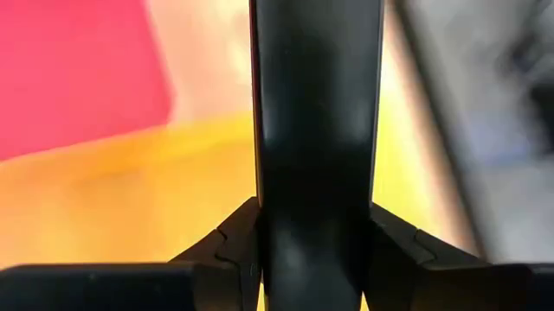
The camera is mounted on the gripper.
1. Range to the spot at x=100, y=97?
0.209 m
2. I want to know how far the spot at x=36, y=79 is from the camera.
0.197 m
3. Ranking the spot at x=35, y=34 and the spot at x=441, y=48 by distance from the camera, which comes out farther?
the spot at x=441, y=48
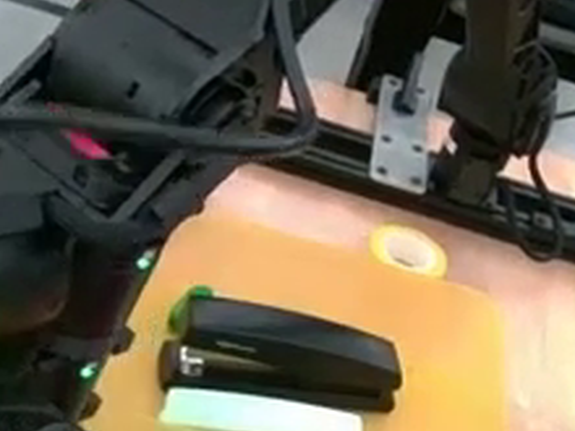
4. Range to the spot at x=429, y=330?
0.612 m
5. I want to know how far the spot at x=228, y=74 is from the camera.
0.302 m
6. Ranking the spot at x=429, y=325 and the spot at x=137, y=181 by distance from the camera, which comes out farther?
the spot at x=429, y=325
